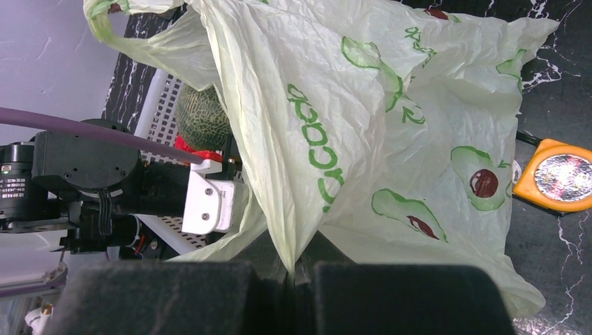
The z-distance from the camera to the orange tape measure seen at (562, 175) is 25 cm.
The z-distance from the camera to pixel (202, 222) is 23 cm.
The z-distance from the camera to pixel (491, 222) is 26 cm.
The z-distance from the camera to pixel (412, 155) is 22 cm.
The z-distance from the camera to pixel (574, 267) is 26 cm.
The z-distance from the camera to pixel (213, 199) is 23 cm.
